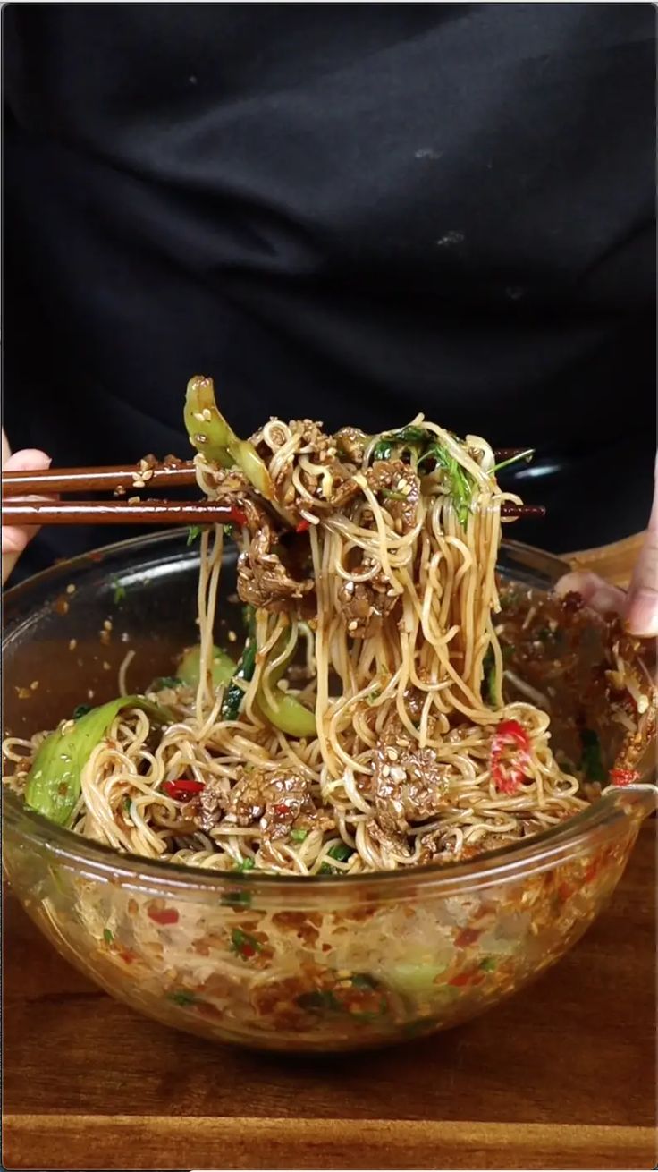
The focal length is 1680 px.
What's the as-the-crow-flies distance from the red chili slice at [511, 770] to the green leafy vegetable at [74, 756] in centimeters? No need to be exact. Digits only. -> 16
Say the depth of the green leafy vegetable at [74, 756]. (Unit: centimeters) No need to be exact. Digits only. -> 61
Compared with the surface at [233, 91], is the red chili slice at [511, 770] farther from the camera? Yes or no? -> No
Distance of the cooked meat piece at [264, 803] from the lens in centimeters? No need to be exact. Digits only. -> 59
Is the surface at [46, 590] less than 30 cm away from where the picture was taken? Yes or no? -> No
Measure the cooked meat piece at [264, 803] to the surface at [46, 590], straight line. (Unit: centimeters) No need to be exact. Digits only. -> 15
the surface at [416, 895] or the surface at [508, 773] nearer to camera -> surface at [416, 895]
